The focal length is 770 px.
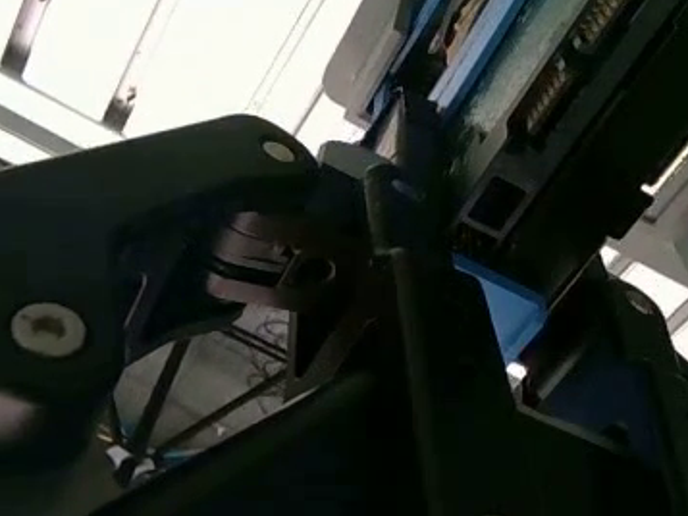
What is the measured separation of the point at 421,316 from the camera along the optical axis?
8.7cm

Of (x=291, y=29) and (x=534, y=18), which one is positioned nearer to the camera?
(x=534, y=18)

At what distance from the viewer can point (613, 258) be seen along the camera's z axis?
1.001 feet

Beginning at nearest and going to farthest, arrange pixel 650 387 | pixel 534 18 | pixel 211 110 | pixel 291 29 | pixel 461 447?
pixel 461 447 → pixel 650 387 → pixel 534 18 → pixel 291 29 → pixel 211 110

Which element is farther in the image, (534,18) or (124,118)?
(124,118)

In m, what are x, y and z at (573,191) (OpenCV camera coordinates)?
(0.033, -0.010, 0.108)

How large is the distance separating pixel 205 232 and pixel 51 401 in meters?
0.041

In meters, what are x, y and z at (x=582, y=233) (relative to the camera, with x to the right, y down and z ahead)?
(0.036, -0.004, 0.111)

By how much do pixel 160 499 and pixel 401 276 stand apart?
3.9cm

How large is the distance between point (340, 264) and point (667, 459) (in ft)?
0.167

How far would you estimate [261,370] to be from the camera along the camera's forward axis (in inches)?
58.21

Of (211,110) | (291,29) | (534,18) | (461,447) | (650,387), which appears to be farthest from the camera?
(211,110)

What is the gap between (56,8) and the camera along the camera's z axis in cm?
27.6

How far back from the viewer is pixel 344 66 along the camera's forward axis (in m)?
0.266

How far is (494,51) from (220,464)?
0.304ft

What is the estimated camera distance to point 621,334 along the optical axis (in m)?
0.108

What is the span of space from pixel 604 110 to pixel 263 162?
47 mm

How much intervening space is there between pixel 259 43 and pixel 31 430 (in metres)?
0.227

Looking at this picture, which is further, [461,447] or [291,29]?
[291,29]

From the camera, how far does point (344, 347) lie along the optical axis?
9.9 centimetres

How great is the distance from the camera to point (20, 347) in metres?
0.068

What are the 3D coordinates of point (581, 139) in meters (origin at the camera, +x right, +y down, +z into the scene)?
(0.033, -0.017, 0.104)

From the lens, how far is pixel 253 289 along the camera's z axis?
0.109m
